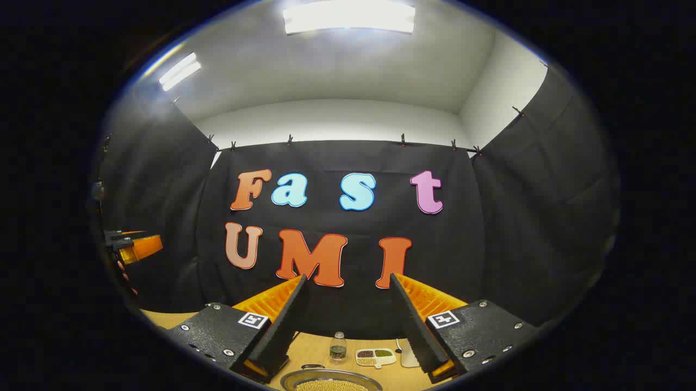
Q1. I'd like the distance from the camera to point (300,253). No need to be exact.
A1. about 0.79 m

Q2. Distance of point (476,219) from the lens? No need to be exact.
A2. about 0.79 m

Q3. How far is point (362,283) from me, looking through this camera? No need to be exact.
A3. about 0.74 m

Q4. Judging by depth only, is point (349,164) nearer to the viewer than point (395,112)?
A4. yep

